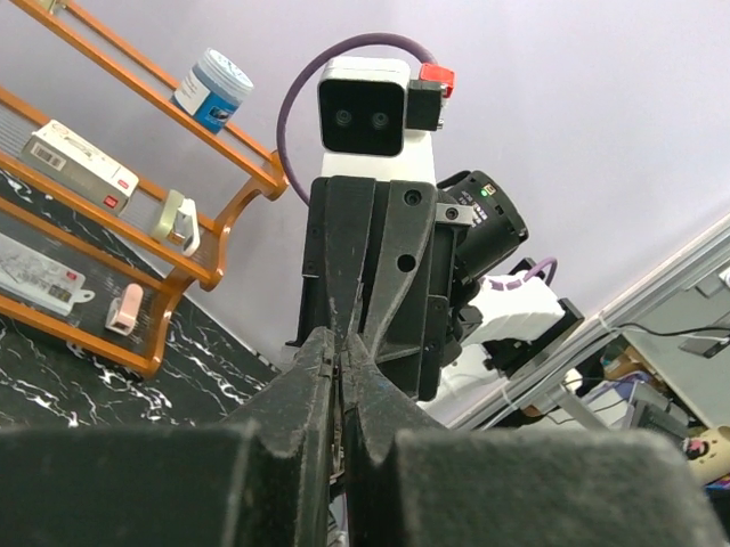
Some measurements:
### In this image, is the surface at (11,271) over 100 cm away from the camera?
No.

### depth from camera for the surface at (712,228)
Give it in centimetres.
Looks like 78.4 cm.

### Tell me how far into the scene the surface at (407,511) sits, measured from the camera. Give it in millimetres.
I'd say 33 mm.

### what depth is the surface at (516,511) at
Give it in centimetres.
Roughly 3.1 cm from the viewpoint.

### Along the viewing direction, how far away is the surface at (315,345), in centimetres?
Its depth is about 12.5 cm.

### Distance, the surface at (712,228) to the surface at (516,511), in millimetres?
It's about 925 mm.

